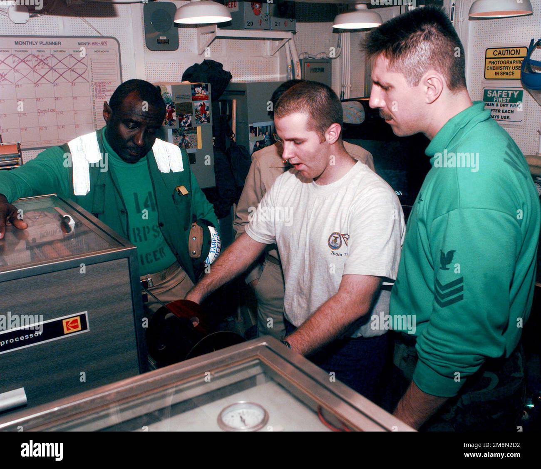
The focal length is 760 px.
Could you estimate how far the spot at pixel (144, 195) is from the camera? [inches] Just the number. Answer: 98.5
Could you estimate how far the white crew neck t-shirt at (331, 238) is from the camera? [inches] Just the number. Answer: 81.5
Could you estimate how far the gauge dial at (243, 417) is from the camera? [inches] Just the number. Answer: 56.0
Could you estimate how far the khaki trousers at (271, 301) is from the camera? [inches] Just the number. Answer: 107.7
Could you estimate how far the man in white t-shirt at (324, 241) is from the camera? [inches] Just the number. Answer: 81.9
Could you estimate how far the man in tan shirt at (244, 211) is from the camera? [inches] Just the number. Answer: 111.2
